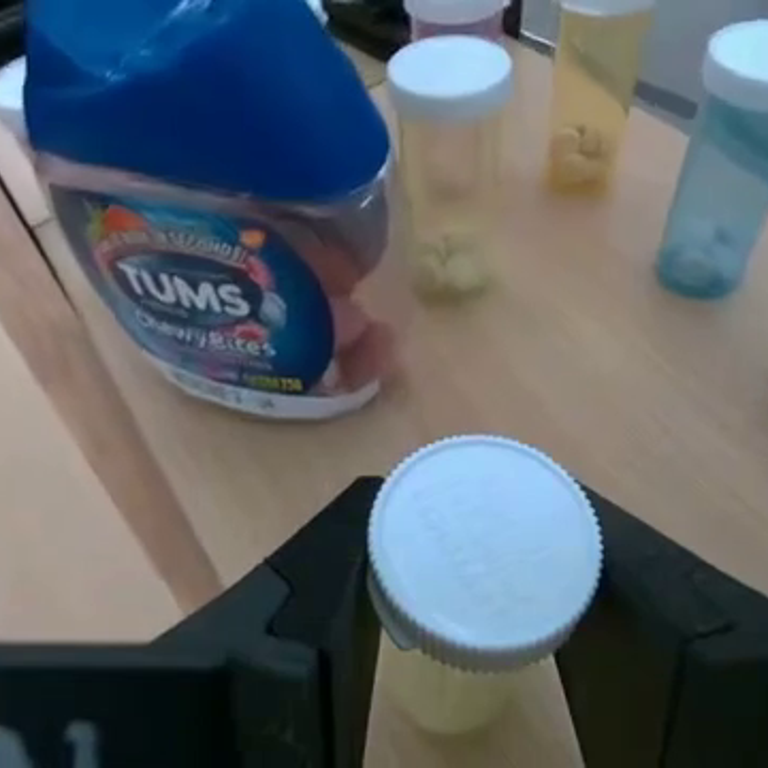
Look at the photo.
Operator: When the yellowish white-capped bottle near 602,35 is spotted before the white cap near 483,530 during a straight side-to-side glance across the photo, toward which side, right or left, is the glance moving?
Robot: Left
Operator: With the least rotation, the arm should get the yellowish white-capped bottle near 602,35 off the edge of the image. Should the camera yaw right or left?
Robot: Left
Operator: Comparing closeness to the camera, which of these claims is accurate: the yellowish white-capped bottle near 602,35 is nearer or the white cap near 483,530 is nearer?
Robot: The white cap is nearer
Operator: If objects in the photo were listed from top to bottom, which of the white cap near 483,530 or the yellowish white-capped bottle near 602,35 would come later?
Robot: The white cap
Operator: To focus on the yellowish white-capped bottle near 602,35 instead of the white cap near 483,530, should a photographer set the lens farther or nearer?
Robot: Farther
